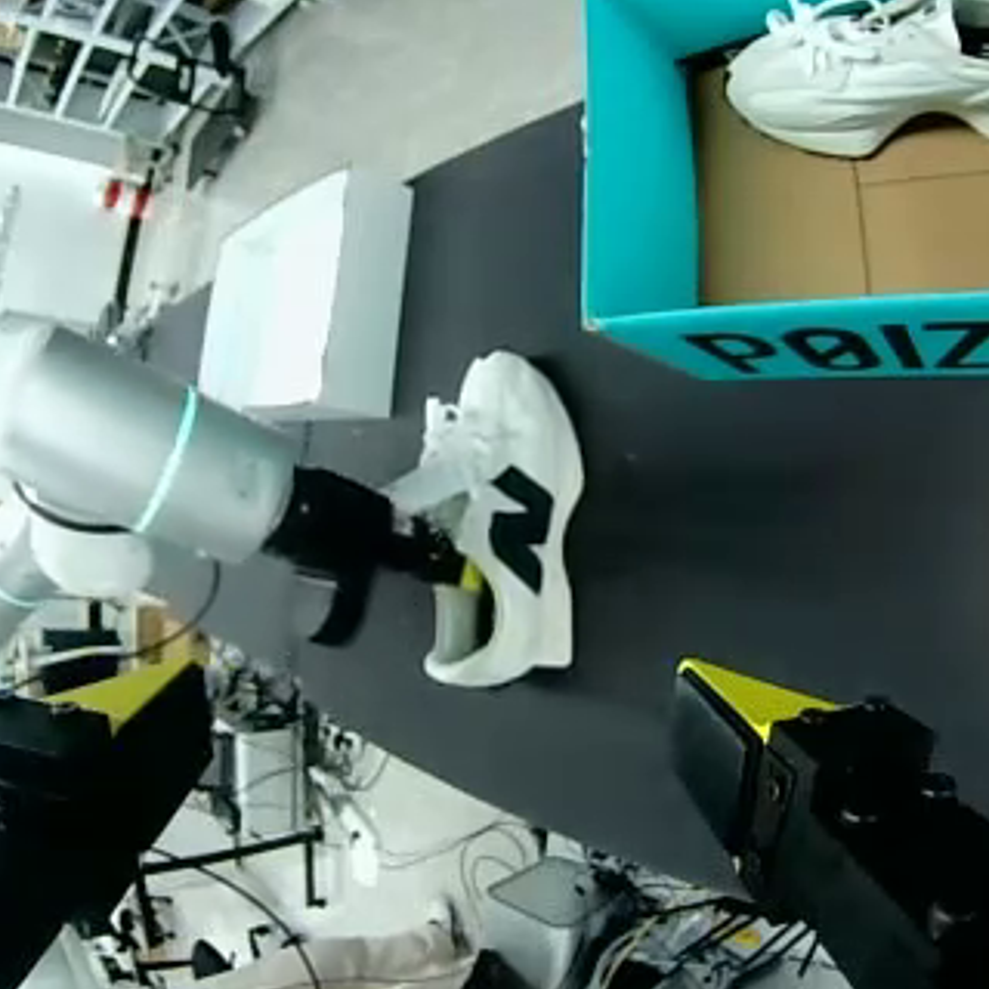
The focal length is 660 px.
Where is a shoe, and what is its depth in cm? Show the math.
Pixel: (496, 483)
Endpoints: (463, 381), (527, 668)
Size in pixels = √((527 - 463)² + (668 - 381)²) = 294 px
True size ≈ 25.7 cm
Depth = focal length · true size / size in pixels = 660 · 25.7 / 294 = 57.7 cm
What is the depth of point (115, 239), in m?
4.44
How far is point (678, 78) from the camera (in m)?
0.47
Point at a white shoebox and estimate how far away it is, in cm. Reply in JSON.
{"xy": [310, 276], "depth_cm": 92.9}
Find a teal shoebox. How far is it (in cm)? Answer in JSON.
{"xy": [656, 261], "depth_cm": 42.8}
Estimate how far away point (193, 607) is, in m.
1.18
